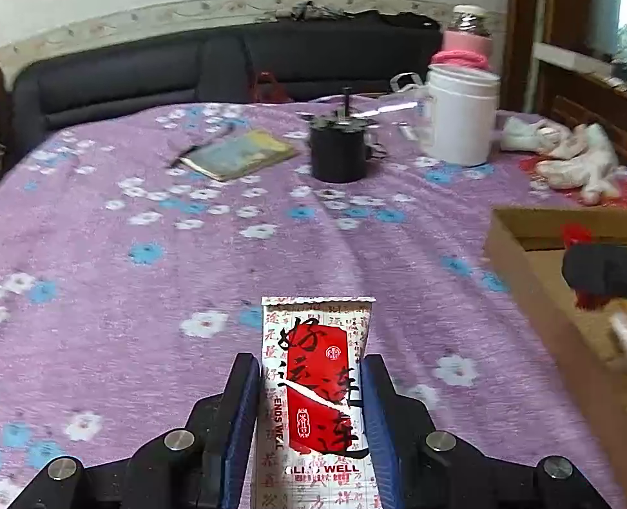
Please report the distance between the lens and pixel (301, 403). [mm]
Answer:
Roughly 111 millimetres from the viewpoint.
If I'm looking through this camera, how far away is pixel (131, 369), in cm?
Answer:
I'd estimate 19.5 centimetres.
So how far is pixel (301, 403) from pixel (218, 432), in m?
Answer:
About 0.036 metres.
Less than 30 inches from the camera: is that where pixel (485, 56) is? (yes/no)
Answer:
Yes
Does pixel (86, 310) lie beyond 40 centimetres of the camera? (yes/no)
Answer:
No
